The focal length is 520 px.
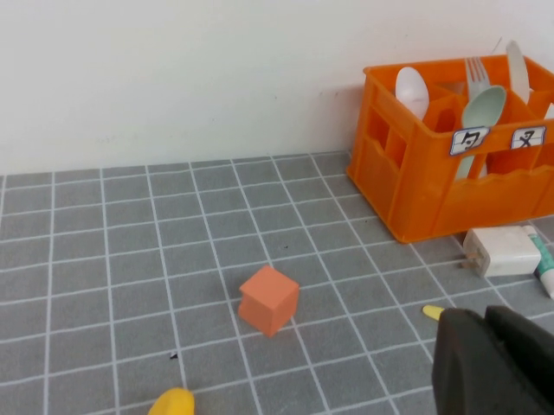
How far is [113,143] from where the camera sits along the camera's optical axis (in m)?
0.624

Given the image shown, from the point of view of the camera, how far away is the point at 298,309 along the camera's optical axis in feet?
1.572

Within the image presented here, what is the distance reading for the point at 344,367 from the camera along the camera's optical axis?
0.434m

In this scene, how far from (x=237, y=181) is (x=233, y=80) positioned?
118 mm

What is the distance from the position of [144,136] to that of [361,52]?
0.907 ft

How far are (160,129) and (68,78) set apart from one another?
0.114 metres

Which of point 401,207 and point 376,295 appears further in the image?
point 401,207

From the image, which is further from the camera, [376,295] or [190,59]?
[190,59]

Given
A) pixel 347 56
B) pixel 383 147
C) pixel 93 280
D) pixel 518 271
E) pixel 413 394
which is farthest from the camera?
pixel 347 56

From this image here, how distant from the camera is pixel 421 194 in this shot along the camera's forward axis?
517mm

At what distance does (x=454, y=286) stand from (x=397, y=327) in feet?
0.279

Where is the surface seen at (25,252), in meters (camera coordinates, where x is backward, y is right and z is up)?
(-0.515, -0.243, -0.036)

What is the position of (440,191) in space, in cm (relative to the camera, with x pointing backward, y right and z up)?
(-52.2, 16.4, 2.3)

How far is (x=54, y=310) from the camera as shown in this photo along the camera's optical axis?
0.460 m

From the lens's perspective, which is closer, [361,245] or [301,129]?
[361,245]

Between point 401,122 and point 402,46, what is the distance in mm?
166

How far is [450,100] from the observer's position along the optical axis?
0.549 metres

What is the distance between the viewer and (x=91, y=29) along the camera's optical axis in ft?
1.764

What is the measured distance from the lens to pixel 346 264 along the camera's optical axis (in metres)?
0.530

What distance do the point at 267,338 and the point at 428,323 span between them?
148mm

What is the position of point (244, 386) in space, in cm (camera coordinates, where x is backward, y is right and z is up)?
(-41.3, -2.4, -13.6)

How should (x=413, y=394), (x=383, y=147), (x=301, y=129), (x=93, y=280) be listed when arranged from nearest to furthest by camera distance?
(x=413, y=394)
(x=93, y=280)
(x=383, y=147)
(x=301, y=129)

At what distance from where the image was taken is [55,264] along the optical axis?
50.5 centimetres
